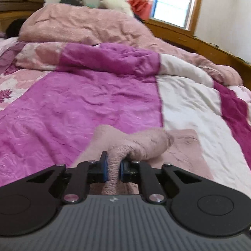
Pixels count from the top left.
[request] What is the depth value of the spot at column 170, row 120?
[reply] Around 37.7 cm.
[request] What's the depth to the rumpled pink duvet at column 80, row 25?
[reply] Looks like 62.1 cm.
[request] please estimate depth for the spot at column 59, row 146
[reply] That's 23.7 cm.
[request] How far does the camera sit from the spot at column 182, row 95?
[reply] About 49.2 cm from the camera.
[request] Not the pixel distance, the real one: how far is the rumpled pink duvet at column 80, row 25 from the spot at column 233, row 151?
[reply] About 88.7 cm.
[request] Depth of the spot at column 213, row 100 from the viewer?
[reply] About 50.1 cm.
